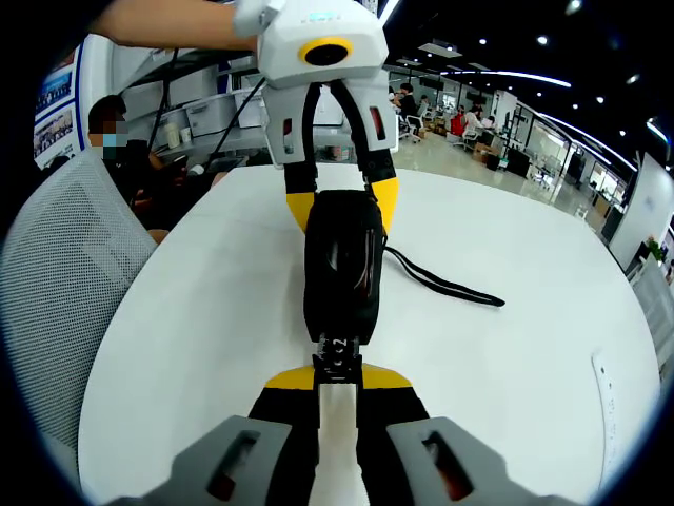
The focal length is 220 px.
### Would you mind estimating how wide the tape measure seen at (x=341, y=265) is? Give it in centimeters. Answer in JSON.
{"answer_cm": 4.1}

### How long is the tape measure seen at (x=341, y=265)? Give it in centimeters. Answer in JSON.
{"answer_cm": 8.6}

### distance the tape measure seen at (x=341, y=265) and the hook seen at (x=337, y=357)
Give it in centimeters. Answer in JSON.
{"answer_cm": 4.8}

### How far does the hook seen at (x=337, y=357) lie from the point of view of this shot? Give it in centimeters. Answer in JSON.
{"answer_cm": 10.8}

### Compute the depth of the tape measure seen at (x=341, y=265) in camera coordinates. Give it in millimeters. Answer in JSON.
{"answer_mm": 112}

